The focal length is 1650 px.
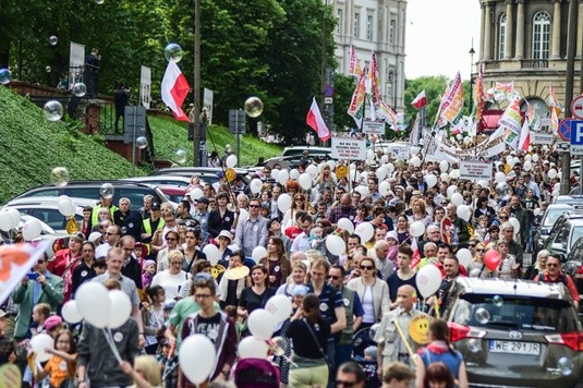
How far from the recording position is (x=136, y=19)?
199 feet

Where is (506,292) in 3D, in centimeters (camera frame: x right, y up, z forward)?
(193, -89, 1483)

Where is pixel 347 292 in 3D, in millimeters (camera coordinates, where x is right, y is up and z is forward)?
(523, -928, 15465)

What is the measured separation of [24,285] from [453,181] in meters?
21.8

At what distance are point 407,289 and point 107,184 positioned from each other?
1428 cm

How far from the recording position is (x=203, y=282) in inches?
492

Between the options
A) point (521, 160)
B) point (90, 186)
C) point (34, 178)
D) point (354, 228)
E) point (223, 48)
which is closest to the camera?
point (354, 228)

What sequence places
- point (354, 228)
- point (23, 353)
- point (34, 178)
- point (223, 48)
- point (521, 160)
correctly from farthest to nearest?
point (223, 48) > point (521, 160) > point (34, 178) > point (354, 228) > point (23, 353)

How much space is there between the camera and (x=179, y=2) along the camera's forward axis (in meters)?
77.8

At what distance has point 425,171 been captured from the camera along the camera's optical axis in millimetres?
38160

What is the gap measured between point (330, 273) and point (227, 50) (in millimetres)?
63292

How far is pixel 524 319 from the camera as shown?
1479cm

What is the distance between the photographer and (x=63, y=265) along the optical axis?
63.7ft

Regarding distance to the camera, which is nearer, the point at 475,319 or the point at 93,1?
the point at 475,319

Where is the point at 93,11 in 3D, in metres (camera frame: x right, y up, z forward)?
(-6.49, 5.98, 53.96)

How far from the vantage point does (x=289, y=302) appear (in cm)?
1370

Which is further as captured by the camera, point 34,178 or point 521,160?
point 521,160

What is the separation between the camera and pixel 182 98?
114ft

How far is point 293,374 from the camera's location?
43.5 ft

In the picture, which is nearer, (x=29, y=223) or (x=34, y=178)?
(x=29, y=223)

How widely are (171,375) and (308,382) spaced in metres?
1.19

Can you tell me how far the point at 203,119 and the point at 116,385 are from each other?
34126mm

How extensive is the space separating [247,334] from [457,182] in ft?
69.0
